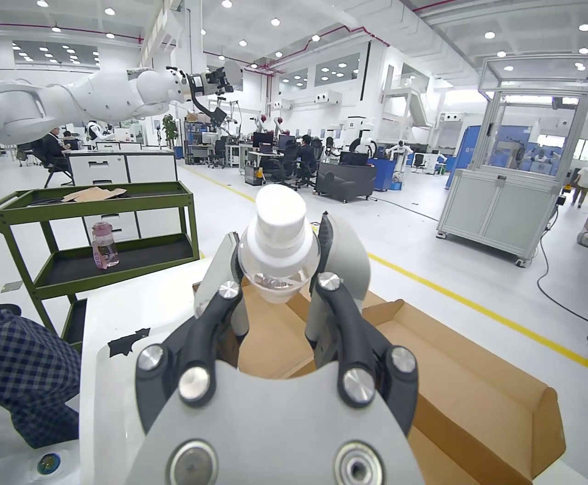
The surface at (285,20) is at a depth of 440 centimetres.
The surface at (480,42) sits 386 centimetres from the camera.
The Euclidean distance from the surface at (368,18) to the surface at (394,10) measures 46 centimetres.
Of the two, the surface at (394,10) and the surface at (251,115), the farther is the surface at (251,115).
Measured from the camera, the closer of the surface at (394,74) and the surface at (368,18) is the surface at (368,18).
